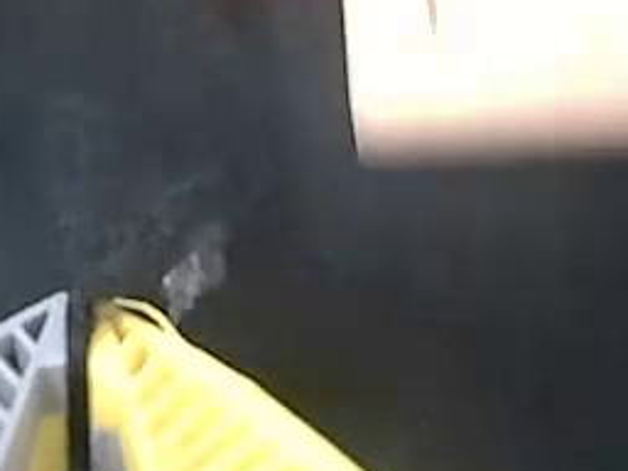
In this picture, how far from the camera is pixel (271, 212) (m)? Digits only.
0.147
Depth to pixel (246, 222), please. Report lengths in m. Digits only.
0.146
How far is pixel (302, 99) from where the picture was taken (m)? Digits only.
0.149
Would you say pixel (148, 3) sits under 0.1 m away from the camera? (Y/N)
N
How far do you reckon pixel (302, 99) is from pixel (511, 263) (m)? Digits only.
0.034
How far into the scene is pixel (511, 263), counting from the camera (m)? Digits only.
0.150
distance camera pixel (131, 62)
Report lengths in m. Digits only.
0.147
